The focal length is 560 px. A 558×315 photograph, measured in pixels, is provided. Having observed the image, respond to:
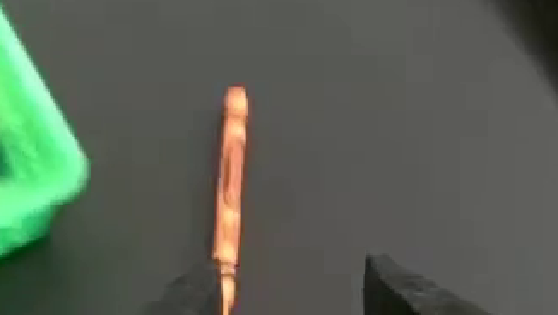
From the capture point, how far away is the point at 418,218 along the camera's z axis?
222 millimetres

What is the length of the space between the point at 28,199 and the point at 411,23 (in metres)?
0.204

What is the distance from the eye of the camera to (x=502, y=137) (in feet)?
0.834

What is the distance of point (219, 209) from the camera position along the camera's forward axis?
0.195 m

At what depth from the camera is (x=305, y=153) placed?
223 millimetres

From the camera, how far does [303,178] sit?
21.7cm

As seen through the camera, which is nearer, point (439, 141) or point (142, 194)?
point (142, 194)

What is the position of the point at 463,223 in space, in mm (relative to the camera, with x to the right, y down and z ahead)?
(73, 27, 227)

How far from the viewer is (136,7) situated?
0.234 metres

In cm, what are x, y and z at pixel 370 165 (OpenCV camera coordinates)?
(3.6, 0.3, 22.8)

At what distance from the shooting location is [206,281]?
8.9 centimetres

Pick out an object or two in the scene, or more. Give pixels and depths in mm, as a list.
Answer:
- lone orange crayon (228,197): 197 mm

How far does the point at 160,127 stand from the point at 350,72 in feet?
0.291

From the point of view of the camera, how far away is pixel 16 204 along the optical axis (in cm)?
12.5

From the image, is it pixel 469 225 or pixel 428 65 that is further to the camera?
pixel 428 65

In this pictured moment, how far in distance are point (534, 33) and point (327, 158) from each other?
14.3 centimetres

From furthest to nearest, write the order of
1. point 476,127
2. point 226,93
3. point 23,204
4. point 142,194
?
point 476,127
point 226,93
point 142,194
point 23,204

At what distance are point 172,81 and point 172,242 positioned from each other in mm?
67
